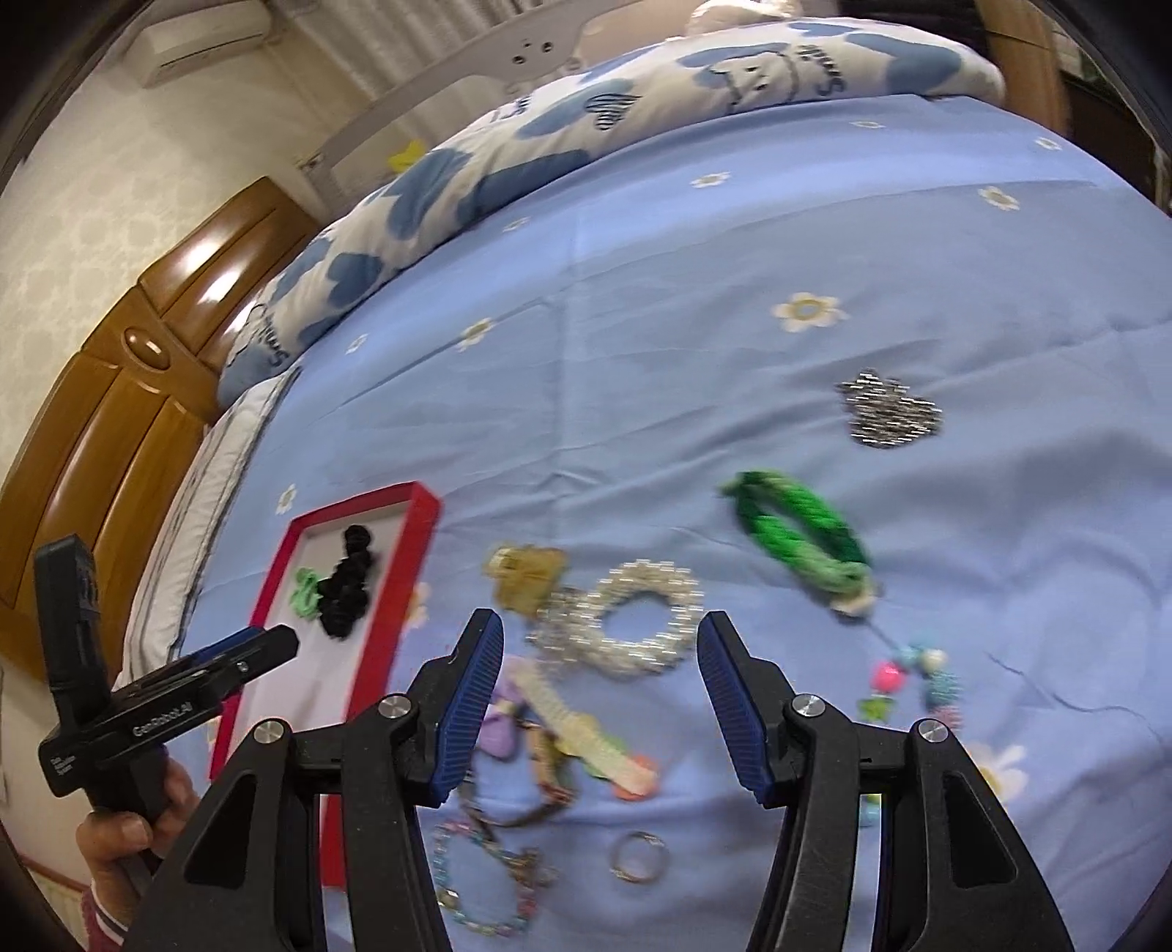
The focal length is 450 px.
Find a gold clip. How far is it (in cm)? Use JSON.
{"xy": [524, 573], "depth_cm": 22.9}
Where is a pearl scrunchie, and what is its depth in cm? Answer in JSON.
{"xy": [637, 623], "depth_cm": 20.4}
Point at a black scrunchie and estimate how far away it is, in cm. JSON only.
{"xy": [346, 587], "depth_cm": 29.0}
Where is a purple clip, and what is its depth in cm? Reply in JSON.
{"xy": [499, 726], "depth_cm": 18.7}
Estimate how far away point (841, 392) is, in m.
0.223
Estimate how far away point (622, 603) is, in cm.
21.3
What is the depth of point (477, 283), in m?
0.534
